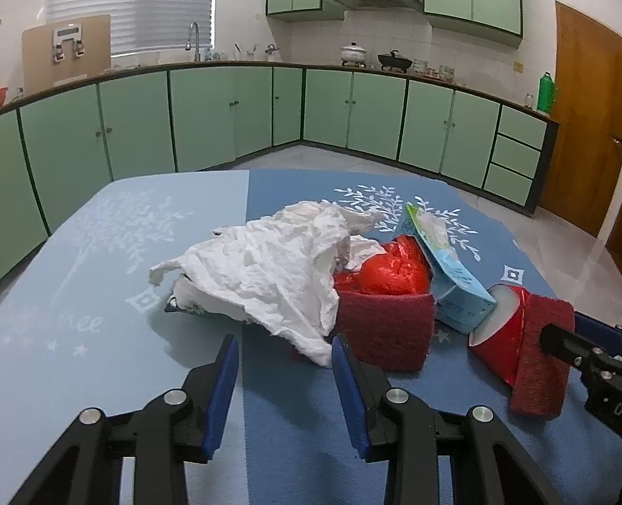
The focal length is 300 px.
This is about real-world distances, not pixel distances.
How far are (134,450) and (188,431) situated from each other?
0.74 inches

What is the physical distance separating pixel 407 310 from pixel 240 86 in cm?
204.1

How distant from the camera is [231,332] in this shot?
18.2 centimetres

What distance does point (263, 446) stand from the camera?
0.399 feet

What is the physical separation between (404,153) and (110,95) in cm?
203.3

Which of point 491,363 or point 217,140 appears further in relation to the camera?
point 217,140

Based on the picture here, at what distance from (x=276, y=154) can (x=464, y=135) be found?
1470 mm

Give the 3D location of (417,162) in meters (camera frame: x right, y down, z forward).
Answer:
(0.837, -0.698, 2.118)

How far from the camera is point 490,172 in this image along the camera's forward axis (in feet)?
5.935

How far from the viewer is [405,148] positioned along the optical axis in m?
2.119

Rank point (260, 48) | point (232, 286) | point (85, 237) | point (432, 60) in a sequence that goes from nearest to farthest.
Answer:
point (232, 286) → point (85, 237) → point (432, 60) → point (260, 48)

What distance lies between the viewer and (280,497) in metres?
0.100

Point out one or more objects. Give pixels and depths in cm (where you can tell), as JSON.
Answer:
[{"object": "red plastic bag", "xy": [386, 270], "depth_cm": 18.4}, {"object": "wooden door", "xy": [591, 131]}, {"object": "blue tablecloth", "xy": [46, 322], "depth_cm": 15.8}]

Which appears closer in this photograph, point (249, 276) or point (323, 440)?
point (323, 440)

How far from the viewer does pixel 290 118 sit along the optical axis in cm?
234.2

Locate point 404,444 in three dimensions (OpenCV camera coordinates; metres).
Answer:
(0.024, 0.046, 0.057)

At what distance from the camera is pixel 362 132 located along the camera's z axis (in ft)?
7.395

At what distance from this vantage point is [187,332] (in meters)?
0.177
